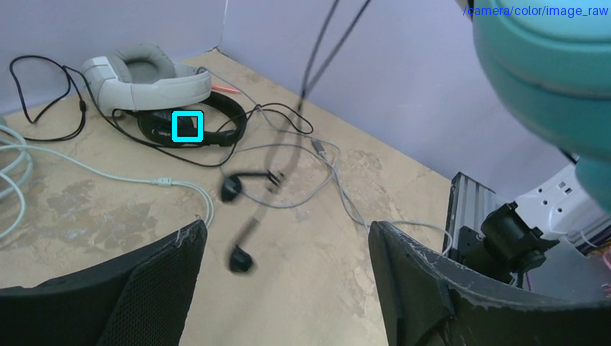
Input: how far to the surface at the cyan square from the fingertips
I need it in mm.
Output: 412 mm
